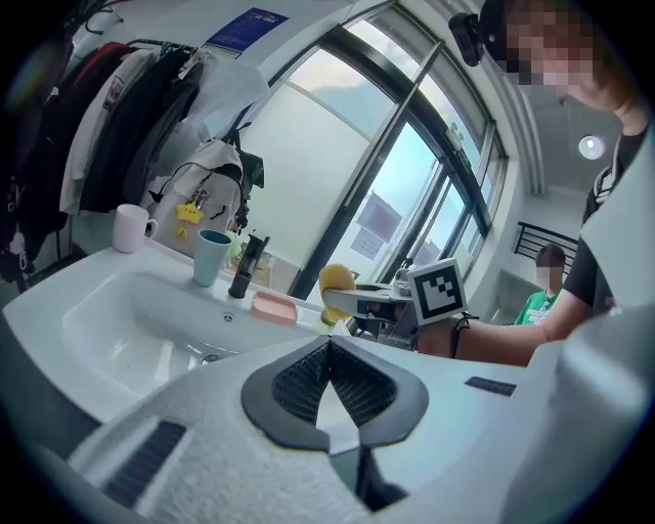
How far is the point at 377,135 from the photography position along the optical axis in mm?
1082

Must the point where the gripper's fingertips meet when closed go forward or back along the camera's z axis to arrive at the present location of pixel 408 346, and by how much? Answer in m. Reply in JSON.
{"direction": "forward", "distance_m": 0.073}

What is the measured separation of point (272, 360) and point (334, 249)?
1221mm

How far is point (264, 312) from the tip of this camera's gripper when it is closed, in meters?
0.299

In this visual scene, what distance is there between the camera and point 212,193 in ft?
1.476

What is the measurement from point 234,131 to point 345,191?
0.865 metres

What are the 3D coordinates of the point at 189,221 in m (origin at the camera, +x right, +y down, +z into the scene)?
(-0.447, -0.125, 0.396)

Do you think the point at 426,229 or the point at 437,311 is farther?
the point at 426,229

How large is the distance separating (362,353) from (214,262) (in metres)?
0.356

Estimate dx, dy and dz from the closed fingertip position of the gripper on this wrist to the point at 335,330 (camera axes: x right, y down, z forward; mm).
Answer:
(15, 166, 348)

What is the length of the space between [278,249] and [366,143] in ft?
3.745

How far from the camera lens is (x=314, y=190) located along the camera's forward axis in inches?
43.53

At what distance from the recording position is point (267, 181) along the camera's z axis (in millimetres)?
981

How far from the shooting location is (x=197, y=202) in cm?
41.3

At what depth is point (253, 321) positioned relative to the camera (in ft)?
1.113

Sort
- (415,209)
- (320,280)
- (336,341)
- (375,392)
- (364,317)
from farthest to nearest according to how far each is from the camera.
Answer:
(415,209)
(320,280)
(364,317)
(336,341)
(375,392)

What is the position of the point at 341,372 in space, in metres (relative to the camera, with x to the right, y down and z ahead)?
(0.009, 0.073, 0.088)

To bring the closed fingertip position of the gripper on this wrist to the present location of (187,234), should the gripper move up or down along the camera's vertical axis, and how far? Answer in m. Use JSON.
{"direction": "up", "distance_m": 0.135}

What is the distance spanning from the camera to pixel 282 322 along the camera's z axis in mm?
370

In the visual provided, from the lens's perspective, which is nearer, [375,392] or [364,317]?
[375,392]

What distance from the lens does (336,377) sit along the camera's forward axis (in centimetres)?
9.3

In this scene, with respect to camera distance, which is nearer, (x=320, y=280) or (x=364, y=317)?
(x=364, y=317)

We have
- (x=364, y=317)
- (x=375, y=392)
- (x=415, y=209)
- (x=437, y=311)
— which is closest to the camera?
(x=375, y=392)

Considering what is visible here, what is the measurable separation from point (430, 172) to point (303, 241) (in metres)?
1.549

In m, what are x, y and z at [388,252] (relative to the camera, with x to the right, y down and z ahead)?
(0.617, -0.079, 1.512)

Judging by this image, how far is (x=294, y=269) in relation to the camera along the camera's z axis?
4.139ft

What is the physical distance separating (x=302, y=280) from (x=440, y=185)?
70.81 inches
